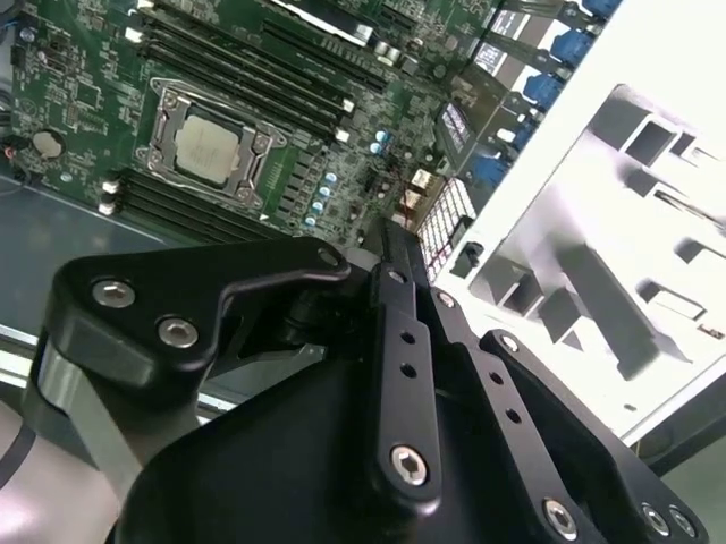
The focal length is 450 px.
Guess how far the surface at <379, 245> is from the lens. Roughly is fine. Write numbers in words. fifteen centimetres
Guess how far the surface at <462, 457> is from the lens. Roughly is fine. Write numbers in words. eight centimetres
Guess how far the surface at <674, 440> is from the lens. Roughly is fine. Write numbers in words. one hundred seventy-seven centimetres
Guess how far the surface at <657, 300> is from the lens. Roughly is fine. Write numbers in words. forty centimetres
